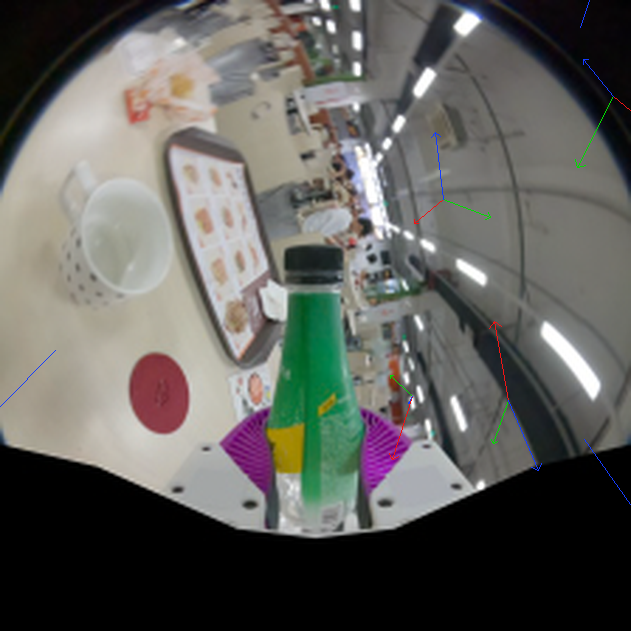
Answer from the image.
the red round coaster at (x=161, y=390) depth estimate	21.8 cm
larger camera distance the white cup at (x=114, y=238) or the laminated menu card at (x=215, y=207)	The laminated menu card
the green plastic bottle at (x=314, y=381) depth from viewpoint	9.7 cm
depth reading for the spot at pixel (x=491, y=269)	371.4 cm
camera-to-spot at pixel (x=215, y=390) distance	31.4 cm
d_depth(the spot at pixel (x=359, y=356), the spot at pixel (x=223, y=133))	137.4 cm
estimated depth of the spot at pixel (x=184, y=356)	26.7 cm
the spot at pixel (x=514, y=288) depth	309.8 cm
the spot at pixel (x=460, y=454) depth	506.6 cm
